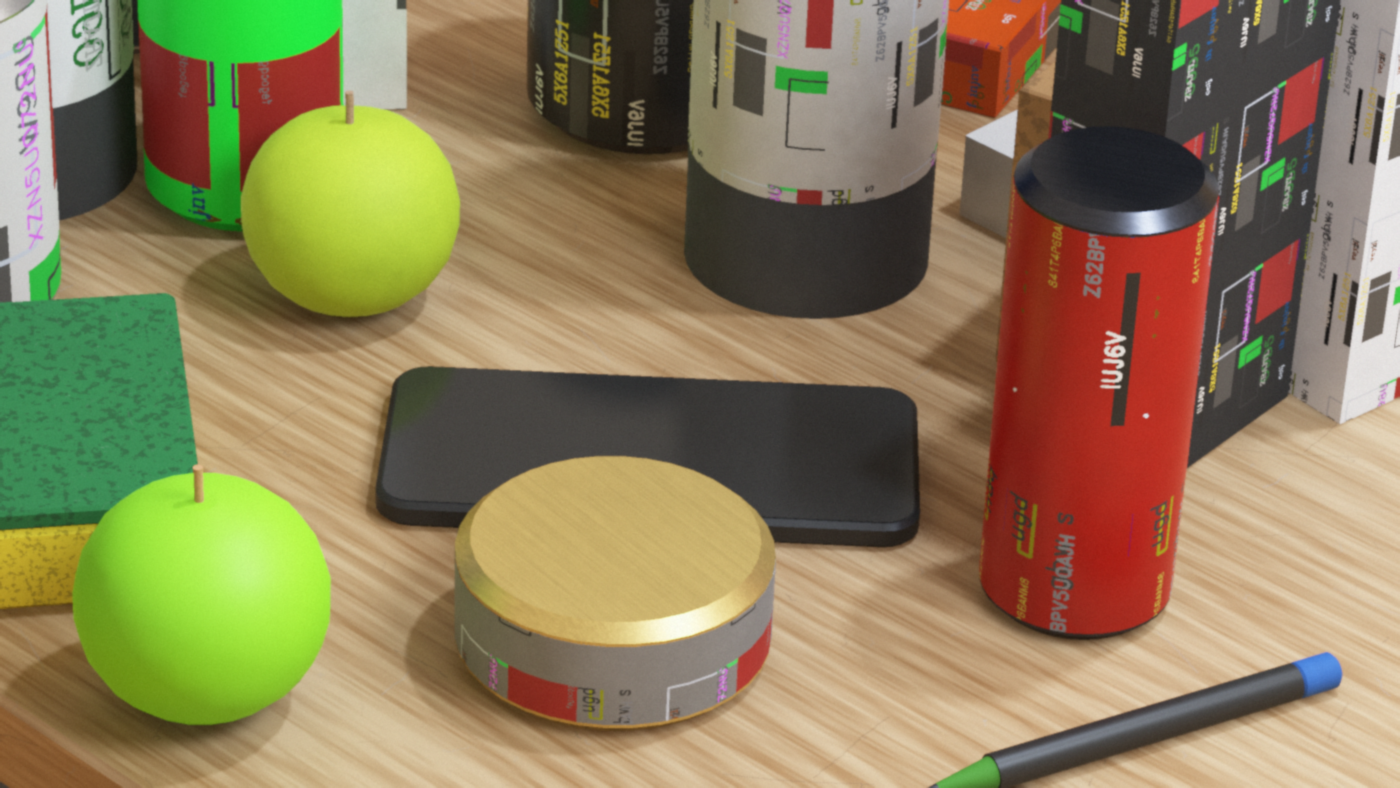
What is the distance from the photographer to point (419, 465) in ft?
3.894

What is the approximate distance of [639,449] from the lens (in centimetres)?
119.8

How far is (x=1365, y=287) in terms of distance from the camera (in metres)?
1.213

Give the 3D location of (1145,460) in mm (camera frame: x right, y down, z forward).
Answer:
(117, 17, 1109)

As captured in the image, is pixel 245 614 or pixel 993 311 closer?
pixel 245 614

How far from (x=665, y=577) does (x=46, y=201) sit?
0.256 metres

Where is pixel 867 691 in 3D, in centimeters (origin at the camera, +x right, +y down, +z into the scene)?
(4.4, 7.9, 111.9)

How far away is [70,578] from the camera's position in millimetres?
1132

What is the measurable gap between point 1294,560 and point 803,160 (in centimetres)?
19.1

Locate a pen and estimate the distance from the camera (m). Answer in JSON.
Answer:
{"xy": [1149, 724], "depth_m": 1.097}

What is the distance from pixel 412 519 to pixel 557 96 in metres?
0.225

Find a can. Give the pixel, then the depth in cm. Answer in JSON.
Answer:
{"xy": [614, 593], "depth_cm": 109.2}

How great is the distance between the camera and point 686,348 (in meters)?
1.260

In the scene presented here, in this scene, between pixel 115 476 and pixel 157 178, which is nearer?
pixel 115 476

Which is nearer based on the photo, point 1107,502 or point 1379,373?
point 1107,502

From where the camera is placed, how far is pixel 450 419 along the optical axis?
1.207 meters

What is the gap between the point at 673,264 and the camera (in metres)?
1.300

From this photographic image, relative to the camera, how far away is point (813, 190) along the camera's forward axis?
4.108 ft

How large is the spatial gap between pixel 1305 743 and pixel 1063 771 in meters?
0.066
